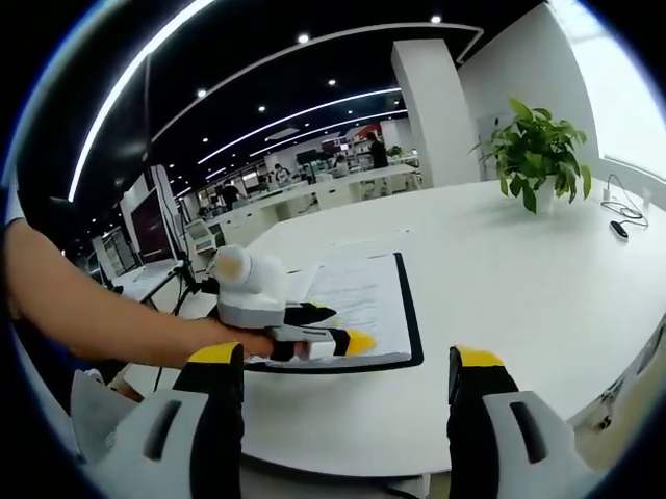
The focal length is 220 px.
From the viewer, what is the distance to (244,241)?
2.764m

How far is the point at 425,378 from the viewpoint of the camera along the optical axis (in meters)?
0.214

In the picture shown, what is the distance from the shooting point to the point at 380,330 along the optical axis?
0.970 feet

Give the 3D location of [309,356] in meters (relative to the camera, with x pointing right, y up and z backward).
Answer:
(-0.033, -0.105, -0.209)

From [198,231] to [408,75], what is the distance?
145.83 inches

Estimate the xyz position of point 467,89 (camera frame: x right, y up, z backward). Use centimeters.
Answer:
(224.1, 294.5, -259.3)

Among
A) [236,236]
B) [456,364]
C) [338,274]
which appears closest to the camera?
[456,364]

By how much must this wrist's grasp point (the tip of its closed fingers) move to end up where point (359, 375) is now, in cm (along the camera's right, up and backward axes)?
(1.8, -9.0, -12.1)

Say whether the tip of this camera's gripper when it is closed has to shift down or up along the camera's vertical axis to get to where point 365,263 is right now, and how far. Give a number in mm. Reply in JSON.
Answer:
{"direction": "up", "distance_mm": 42}

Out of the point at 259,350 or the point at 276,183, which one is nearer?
the point at 259,350

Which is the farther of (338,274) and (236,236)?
(236,236)

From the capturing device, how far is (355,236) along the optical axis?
0.704 meters

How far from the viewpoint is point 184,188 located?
4.949m

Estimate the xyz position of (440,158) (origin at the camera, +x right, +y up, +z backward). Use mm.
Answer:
(1261, 1234, -2417)

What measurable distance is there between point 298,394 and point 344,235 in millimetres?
562

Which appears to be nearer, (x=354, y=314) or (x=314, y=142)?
(x=354, y=314)

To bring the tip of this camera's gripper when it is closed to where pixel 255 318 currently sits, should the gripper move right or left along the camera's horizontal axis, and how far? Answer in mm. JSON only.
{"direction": "left", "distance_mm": 83}

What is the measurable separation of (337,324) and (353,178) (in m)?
2.675

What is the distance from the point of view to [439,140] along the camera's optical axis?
2.316 m

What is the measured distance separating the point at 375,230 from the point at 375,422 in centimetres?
59.6

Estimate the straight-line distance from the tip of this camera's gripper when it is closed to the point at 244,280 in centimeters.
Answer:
10.8

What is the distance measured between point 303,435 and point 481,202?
88.8cm

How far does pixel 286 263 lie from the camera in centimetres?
65.3

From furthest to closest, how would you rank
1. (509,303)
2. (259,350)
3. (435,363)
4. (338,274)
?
(338,274) > (509,303) > (435,363) > (259,350)

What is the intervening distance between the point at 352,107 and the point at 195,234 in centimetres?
497.7

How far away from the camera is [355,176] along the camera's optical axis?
9.775 ft

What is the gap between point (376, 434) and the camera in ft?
0.551
